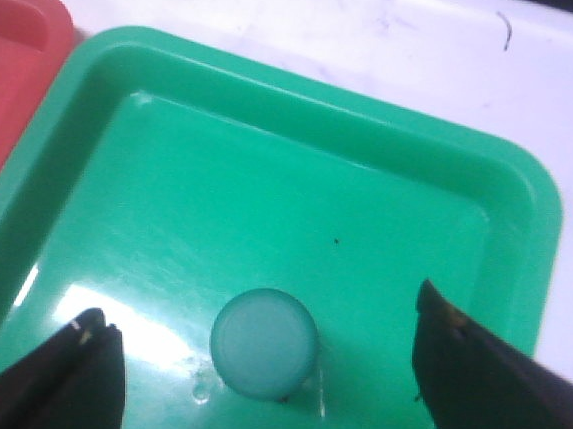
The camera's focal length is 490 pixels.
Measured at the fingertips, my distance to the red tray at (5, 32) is 27.9 cm.
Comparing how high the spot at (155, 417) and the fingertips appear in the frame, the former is lower.
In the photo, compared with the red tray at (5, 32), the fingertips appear lower.
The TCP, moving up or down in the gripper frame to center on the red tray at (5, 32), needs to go 6.3 cm up.
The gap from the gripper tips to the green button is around 5.5 cm.
